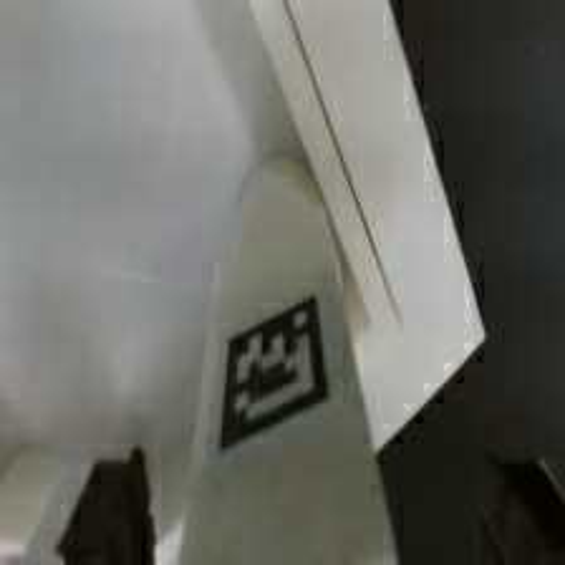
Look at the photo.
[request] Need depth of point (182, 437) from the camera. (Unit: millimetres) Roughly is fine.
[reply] 157
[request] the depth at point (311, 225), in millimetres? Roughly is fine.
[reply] 105
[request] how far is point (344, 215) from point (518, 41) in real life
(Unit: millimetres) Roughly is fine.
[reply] 72
